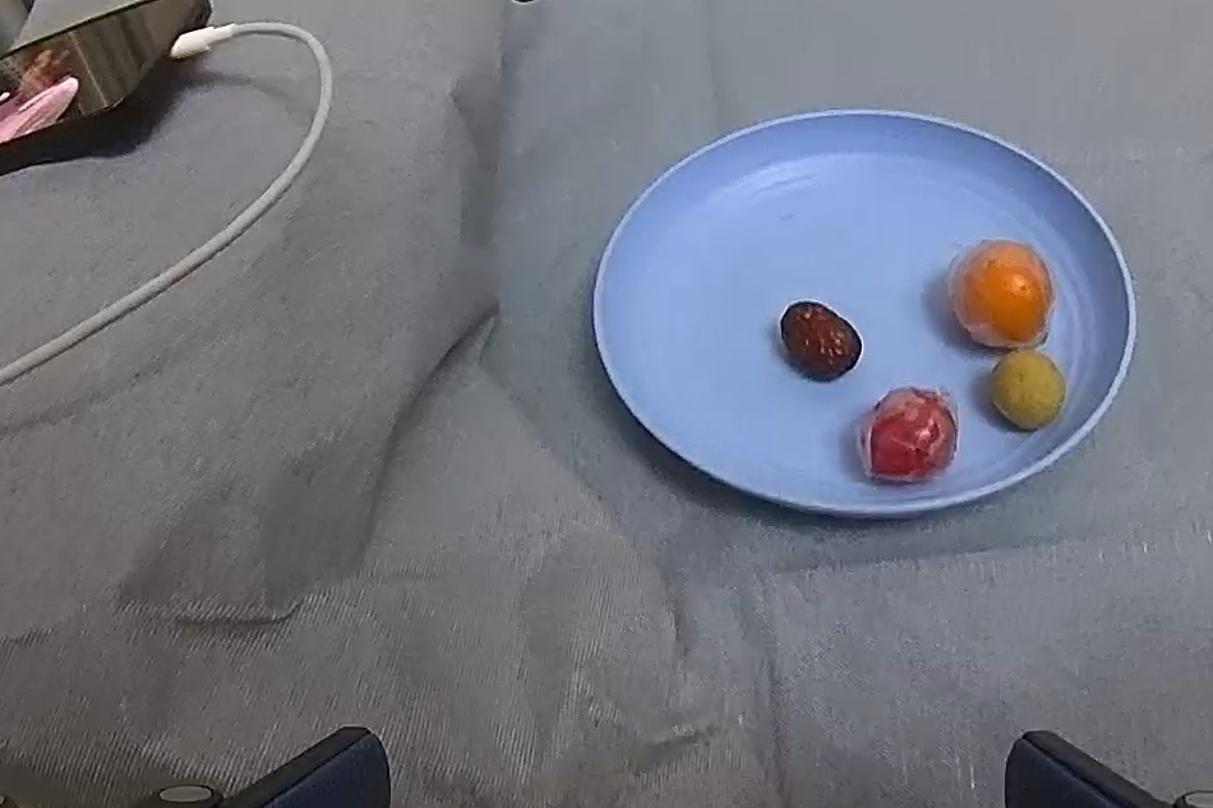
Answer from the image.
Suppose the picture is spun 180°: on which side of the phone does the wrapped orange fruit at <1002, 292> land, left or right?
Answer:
left
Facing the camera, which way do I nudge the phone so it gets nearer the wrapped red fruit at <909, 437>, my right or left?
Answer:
left
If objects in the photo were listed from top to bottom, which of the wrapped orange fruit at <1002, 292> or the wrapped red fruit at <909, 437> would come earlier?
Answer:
the wrapped orange fruit
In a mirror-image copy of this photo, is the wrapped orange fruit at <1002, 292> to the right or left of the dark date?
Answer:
left
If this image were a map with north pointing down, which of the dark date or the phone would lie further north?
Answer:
the dark date
